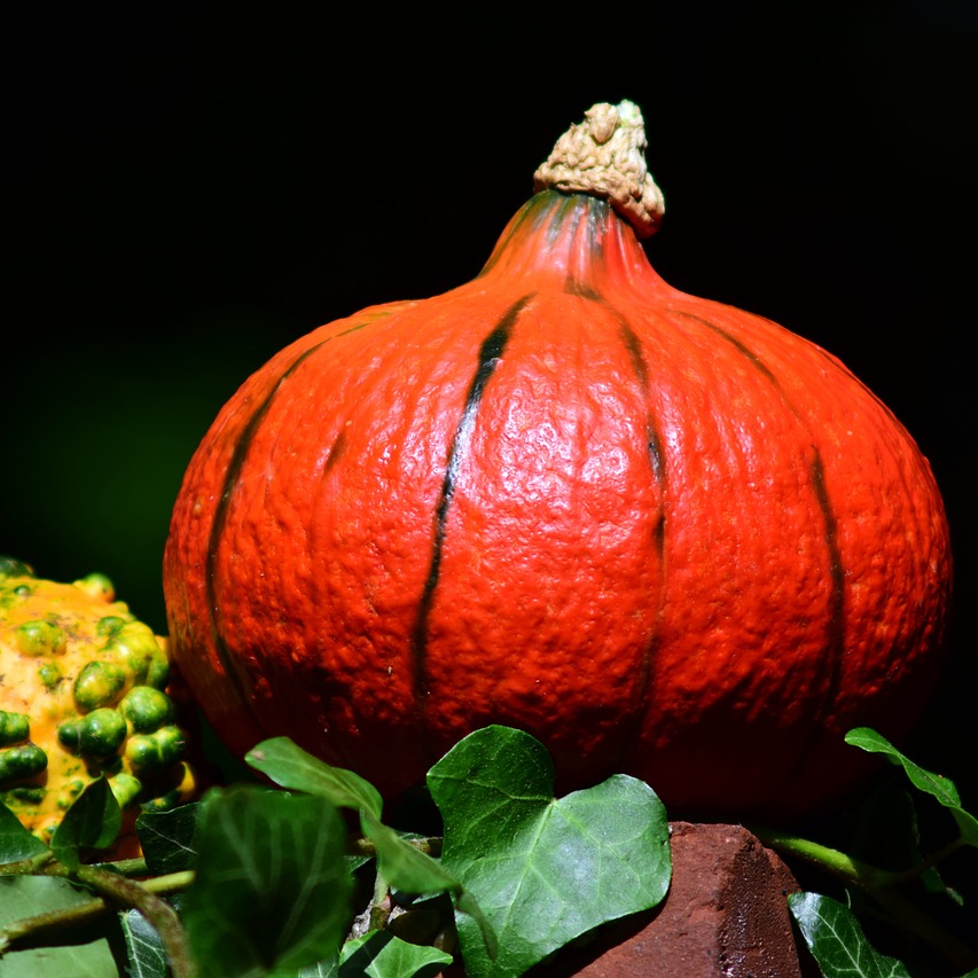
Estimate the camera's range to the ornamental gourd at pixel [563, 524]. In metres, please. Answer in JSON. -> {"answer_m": 0.458}
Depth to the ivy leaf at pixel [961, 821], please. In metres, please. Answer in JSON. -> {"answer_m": 0.450}
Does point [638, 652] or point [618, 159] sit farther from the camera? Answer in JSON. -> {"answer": "point [618, 159]"}
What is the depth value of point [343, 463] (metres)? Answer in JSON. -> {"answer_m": 0.476}
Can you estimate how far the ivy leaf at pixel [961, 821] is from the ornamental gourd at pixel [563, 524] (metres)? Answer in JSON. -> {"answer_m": 0.109}
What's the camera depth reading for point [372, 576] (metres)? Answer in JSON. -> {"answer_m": 0.465}
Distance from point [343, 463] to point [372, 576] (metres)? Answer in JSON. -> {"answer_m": 0.029}
